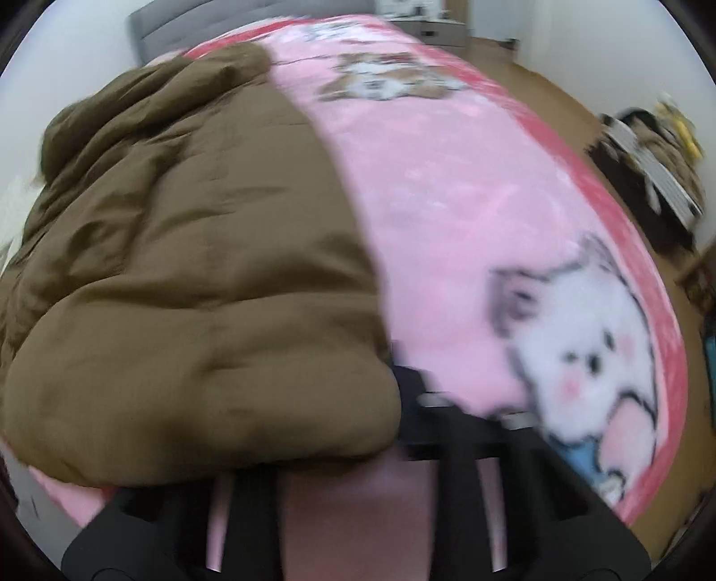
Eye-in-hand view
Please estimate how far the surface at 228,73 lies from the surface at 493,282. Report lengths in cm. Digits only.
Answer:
31.1
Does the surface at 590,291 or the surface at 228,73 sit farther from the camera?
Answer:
surface at 228,73
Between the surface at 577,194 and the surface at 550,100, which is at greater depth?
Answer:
surface at 550,100
